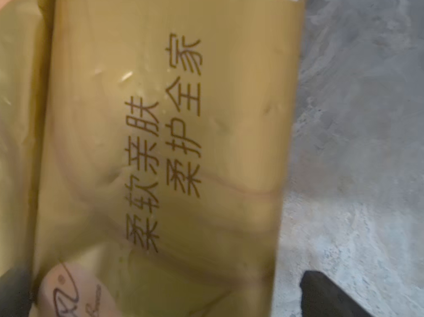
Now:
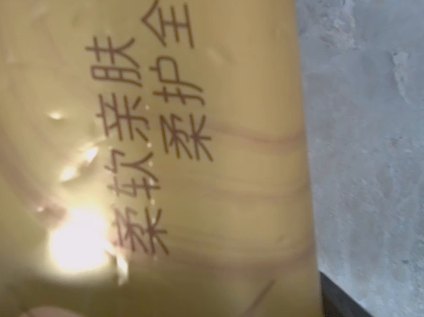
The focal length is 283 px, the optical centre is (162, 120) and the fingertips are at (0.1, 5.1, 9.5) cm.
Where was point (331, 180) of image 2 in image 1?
[388, 177]
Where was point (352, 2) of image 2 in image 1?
[407, 1]
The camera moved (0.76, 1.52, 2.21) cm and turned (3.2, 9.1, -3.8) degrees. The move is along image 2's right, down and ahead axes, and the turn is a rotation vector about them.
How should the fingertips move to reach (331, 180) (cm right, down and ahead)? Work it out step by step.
Same point in image 1: (388, 177)
Lens distortion: small
Without the rotation = (388, 177) rotated by (-3.2, -9.1, 3.8) degrees = (320, 199)
Disparity in y = 199 - 180 = 19 px
Pixels from centre = 199 - 120 = 79 px
Depth = (focal length × move down - pixels from centre × move ahead) / disparity = (283 × 1.52 - 79 × 2.21) / 19 = (430.16 - 174.59) / 19 = 255.57 / 19 = 13.5 cm
Right of the camera = (x - centre x) × depth / focal length = (331 - 162) × 13.5 / 283 = 8.1 cm
Down from the camera = (y - centre y) × depth / focal length = (180 - 120) × 13.5 / 283 = 2.9 cm
Offset = (right, down, depth) - fingertips = (8.1, 2.9, 13.5) - (0.1, 5.1, 9.5) = (8.0, -2.2, 4.0) cm
Would closing now pinch that exact spot? no
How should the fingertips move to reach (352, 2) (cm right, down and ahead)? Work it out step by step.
Same point in image 1: (407, 1)
Lens distortion: small
Without the rotation = (407, 1) rotated by (-3.2, -9.1, 3.8) degrees = (339, 44)
Disparity in y = 44 - 2 = 42 px
Pixels from centre = 44 - 120 = -76 px
Depth = (focal length × move down - pixels from centre × move ahead) / disparity = (283 × 1.52 - (-76) × 2.21) / 42 = (430.16 - (-167.96)) / 42 = 598.12 / 42 = 14.2 cm
Right of the camera ≈ 9.6 cm
Down from the camera ≈ -5.6 cm
Offset = (right, down, depth) - fingertips = (9.6, -5.6, 14.2) - (0.1, 5.1, 9.5) = (9.5, -10.7, 4.7) cm
Would closing now pinch that exact spot? no
